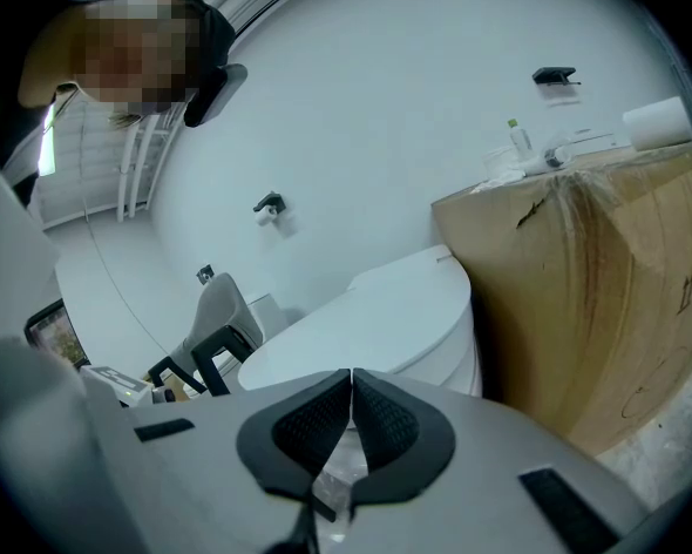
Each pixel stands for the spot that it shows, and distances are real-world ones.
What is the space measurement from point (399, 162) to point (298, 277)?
0.881 metres

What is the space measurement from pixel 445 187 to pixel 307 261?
841 mm

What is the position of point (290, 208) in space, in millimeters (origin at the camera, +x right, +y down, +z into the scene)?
(-329, -405, 985)

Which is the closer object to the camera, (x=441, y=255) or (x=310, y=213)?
(x=441, y=255)

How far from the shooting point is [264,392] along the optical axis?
0.071 metres

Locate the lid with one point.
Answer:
[372, 321]

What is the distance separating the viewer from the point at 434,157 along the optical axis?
0.653m

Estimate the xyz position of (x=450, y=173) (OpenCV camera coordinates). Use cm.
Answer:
(46.4, -46.7, 65.2)

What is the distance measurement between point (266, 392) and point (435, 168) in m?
0.919

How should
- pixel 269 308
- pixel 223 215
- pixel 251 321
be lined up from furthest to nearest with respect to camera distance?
pixel 223 215, pixel 269 308, pixel 251 321

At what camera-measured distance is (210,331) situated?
58.4 centimetres

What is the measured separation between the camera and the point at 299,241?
3.420 ft

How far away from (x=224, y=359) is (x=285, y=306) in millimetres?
606

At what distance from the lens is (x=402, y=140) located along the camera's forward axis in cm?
66.9

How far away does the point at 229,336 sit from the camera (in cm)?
36.6

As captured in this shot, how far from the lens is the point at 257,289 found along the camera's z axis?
4.385ft

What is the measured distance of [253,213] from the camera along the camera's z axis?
108.4 centimetres

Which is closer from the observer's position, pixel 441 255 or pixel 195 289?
pixel 441 255
